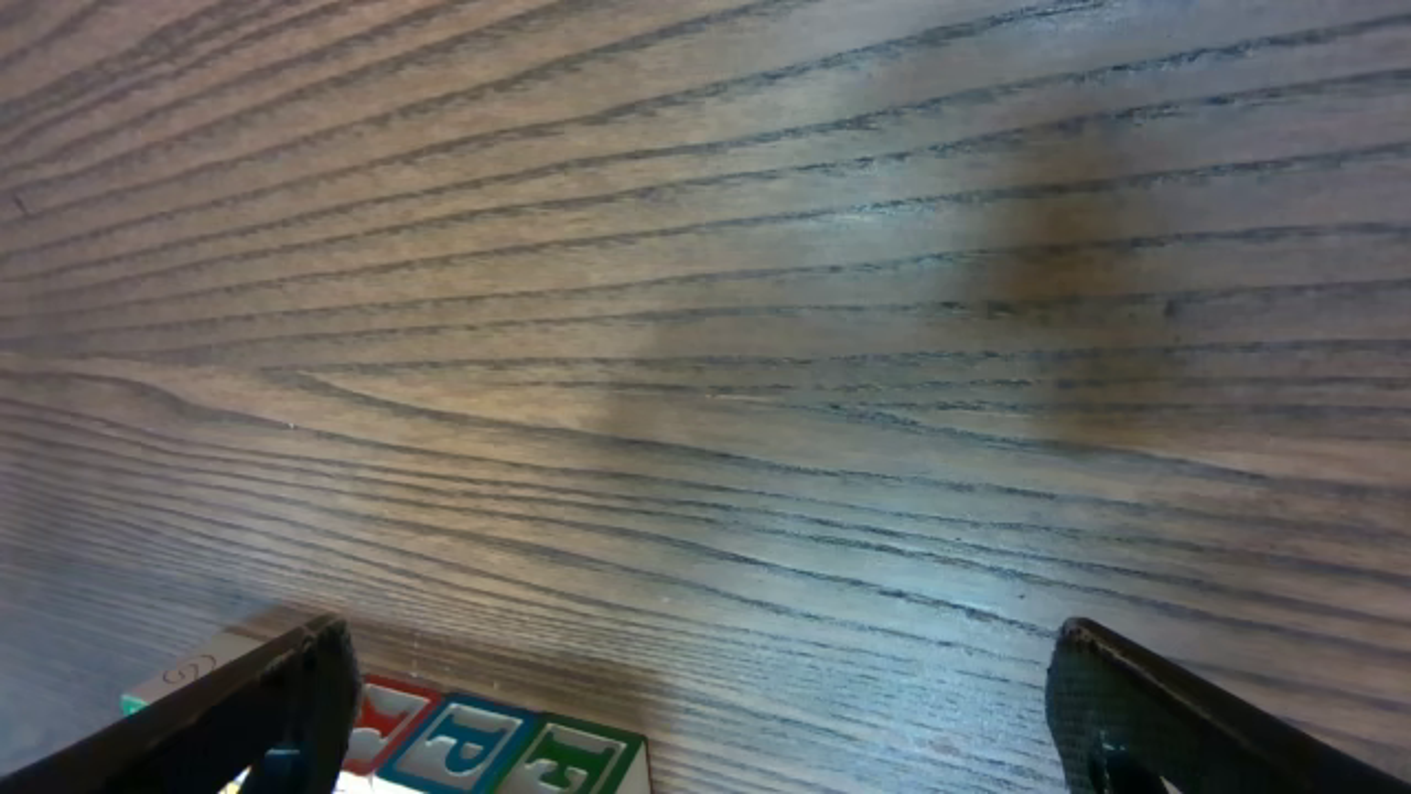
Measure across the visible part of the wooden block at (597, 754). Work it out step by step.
True size: about 3.1 cm
Edges: (519, 754), (647, 754)
Size in the image = 647 - 519 = 128 px
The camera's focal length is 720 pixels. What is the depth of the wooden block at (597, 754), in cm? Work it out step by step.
Depth = focal length * true size / size in the image = 720 * 3.1 / 128 = 17.4 cm
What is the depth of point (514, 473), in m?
0.161
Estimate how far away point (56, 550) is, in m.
0.245
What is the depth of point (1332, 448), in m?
0.104
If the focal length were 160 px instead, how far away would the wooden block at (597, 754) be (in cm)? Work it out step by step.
Depth = focal length * true size / size in the image = 160 * 3.1 / 128 = 3.9 cm
